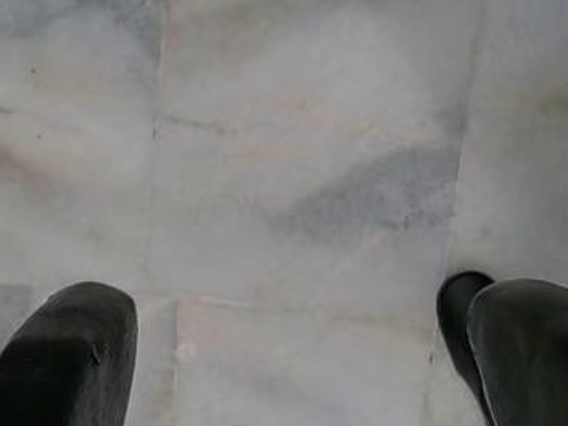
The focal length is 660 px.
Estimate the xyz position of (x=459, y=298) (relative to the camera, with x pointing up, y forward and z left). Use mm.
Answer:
(-81, 612, -164)

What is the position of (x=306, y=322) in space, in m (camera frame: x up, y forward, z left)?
(-0.113, 0.662, -0.023)

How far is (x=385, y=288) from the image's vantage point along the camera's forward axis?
649mm

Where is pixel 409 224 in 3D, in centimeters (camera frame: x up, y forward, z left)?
(-1.3, 64.6, -12.3)

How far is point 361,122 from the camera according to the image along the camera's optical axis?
655 millimetres

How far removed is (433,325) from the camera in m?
0.640

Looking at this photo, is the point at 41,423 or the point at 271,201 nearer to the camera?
the point at 41,423

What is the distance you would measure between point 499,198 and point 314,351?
0.235 meters

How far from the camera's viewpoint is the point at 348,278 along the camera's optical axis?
655 millimetres

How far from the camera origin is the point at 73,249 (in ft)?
2.330

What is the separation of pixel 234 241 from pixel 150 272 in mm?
99

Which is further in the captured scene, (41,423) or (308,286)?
(308,286)

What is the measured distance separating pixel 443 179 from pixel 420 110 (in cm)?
7.0

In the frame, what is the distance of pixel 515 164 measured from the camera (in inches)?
24.87

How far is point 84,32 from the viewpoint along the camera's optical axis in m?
0.709

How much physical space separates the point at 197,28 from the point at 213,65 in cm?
4.2

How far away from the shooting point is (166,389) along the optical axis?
0.689m

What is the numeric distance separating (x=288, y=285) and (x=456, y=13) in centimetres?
30.8

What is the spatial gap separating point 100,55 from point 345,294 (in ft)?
1.190

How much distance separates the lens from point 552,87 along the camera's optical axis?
2.059ft
